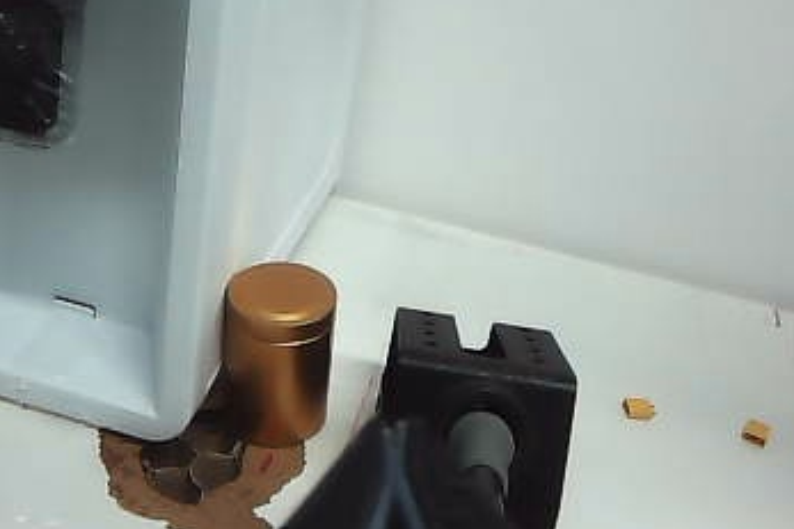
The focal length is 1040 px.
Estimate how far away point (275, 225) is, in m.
0.49
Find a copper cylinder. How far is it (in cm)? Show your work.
Position in the image: (278, 301)
Edge pixels: (267, 444), (283, 264)
Size in the image = sqrt((283 - 267)^2 + (444 - 264)^2) = 181 px
Real size: about 7.6 cm
Distance = focal length * real size / size in the image = 1040 * 7.6 / 181 = 43.7 cm
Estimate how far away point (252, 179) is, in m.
0.43
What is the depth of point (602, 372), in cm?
52.7
